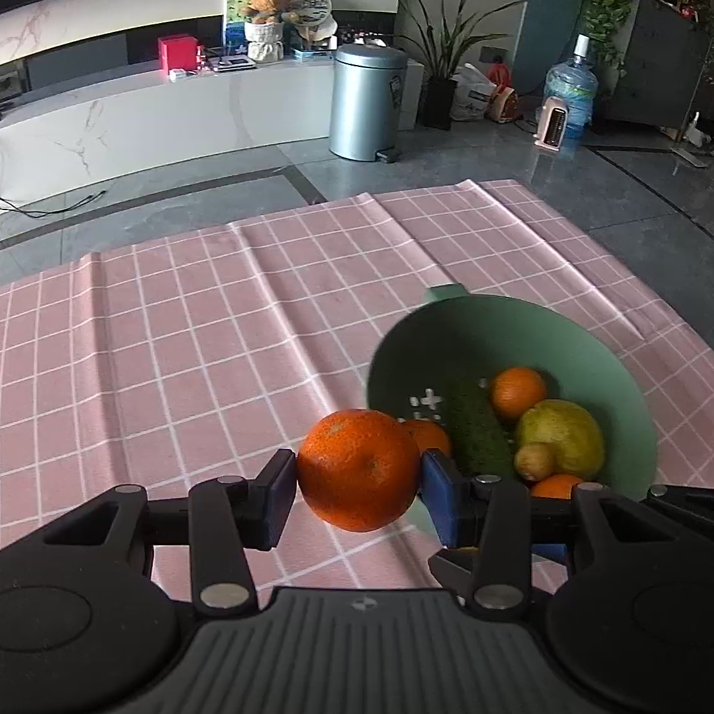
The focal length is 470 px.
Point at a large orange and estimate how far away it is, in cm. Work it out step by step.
Position in the image: (359, 461)
Endpoints: (358, 409), (358, 531)
Apparent size = 531 - 409 = 122 px
Actual size ≈ 3.8 cm
Distance = focal length · actual size / apparent size = 470 · 3.8 / 122 = 14.6 cm
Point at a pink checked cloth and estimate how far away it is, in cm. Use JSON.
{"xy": [164, 364], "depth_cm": 36.1}
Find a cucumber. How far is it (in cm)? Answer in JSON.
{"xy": [480, 444], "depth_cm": 29.0}
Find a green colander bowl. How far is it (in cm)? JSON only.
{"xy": [459, 336], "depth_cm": 34.5}
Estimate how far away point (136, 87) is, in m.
1.221
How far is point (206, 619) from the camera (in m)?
0.056
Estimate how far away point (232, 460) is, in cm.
30.9
